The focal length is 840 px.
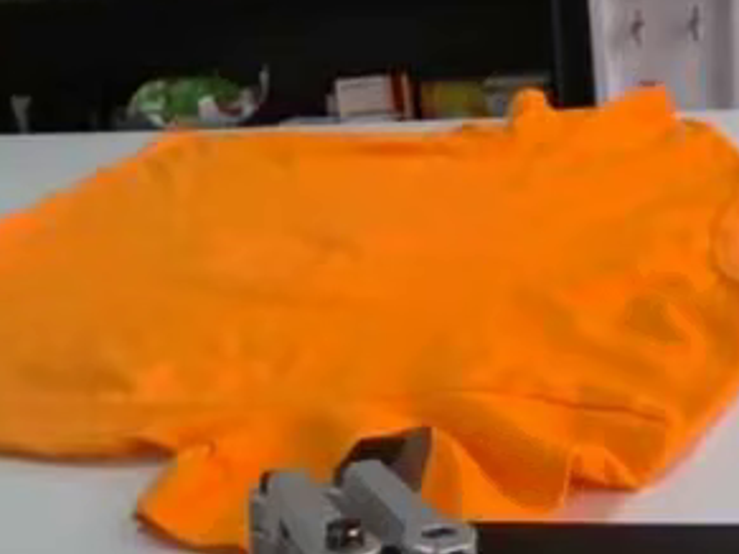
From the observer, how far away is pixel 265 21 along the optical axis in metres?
2.190

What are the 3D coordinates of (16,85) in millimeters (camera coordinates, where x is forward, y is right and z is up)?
(2578, -963, 540)

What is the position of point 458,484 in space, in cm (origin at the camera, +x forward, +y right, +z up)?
(29.1, 3.1, -7.1)

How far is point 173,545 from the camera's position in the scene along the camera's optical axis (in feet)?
1.081

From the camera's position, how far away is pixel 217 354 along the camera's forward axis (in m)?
0.439

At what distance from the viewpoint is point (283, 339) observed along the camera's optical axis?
44.2 cm

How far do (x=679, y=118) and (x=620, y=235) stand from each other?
0.732 ft

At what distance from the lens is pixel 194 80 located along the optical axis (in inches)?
87.28

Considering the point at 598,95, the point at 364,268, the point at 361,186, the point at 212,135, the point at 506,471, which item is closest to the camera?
the point at 506,471

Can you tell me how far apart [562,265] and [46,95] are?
7.560ft

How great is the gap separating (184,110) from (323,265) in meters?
1.706

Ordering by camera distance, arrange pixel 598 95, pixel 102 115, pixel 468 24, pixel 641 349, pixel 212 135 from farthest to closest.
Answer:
pixel 102 115, pixel 468 24, pixel 598 95, pixel 212 135, pixel 641 349

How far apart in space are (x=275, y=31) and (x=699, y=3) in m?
1.115

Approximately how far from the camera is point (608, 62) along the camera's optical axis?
1.566 metres

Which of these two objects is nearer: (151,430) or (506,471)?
(506,471)

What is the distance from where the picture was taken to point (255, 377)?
414 mm

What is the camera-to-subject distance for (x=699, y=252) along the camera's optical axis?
0.436 m

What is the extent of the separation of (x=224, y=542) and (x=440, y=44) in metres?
1.850

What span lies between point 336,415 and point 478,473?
0.245ft

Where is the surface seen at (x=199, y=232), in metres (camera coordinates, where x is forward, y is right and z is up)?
(0.604, -0.111, 0.031)

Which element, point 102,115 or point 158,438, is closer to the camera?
point 158,438

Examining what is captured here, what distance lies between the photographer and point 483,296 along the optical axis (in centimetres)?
44.4

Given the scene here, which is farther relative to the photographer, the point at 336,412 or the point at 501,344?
the point at 501,344
